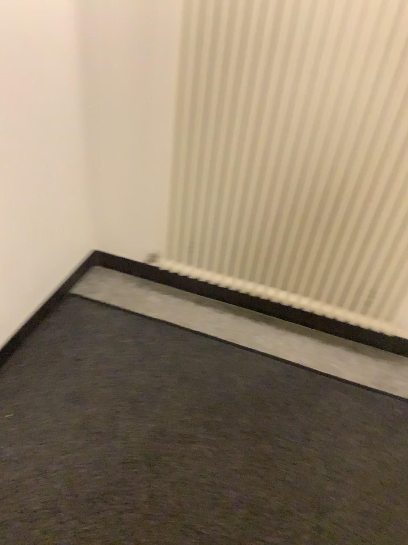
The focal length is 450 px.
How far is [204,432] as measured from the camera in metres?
1.54

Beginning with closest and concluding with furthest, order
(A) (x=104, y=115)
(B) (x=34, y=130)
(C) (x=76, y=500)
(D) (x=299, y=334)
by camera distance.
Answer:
(C) (x=76, y=500), (B) (x=34, y=130), (A) (x=104, y=115), (D) (x=299, y=334)

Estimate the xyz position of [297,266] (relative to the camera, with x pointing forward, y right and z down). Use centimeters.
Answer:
(184, 39, 0)

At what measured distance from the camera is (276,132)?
155 centimetres

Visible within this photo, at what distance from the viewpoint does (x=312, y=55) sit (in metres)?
1.40

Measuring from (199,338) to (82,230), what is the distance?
69 centimetres

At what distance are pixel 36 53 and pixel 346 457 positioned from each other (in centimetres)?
163

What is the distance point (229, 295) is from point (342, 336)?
1.76 feet

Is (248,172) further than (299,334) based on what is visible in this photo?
No

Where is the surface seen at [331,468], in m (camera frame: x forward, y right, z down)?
(1.48, 0.43, 0.67)

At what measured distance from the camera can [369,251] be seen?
1.65 meters

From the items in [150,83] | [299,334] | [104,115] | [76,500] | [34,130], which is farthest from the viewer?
[299,334]

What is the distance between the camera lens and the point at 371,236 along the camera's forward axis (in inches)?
64.1

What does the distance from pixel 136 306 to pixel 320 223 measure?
2.88ft

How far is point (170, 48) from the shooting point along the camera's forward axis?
1.57 m

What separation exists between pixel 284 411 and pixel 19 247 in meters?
1.11

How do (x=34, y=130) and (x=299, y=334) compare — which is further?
(x=299, y=334)

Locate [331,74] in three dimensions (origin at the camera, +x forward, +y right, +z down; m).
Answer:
(1.40, 0.40, -0.60)

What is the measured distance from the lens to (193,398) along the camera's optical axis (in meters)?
1.65

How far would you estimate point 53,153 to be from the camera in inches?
61.5

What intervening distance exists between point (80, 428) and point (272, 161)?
114 cm

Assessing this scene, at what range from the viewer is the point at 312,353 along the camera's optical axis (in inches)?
74.3
